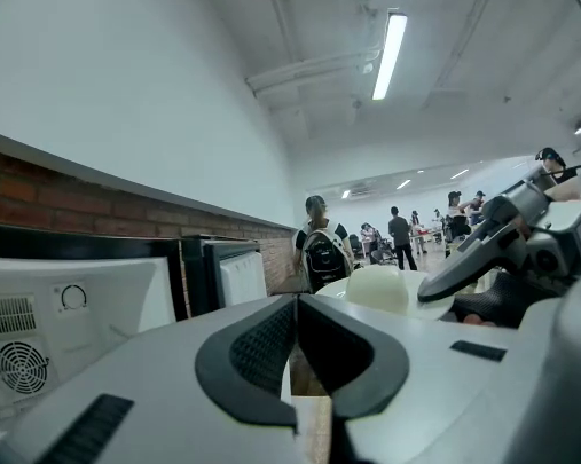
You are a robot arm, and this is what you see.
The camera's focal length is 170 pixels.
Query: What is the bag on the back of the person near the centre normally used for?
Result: A backpack is normally used for carrying personal belongings on one's back.
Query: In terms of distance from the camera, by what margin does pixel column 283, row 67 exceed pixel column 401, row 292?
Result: 3.4 feet behind.
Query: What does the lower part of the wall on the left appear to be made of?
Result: Reddish-brown brick
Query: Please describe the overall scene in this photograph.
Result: The photograph shows a spacious indoor room with white walls and a white ceiling, viewed past the dark jaws of a gripper in the foreground. An open white compartment with a dark edge stands at the left, and a grey mechanical device is visible at the right. Several people are standing or sitting farther back in the room.
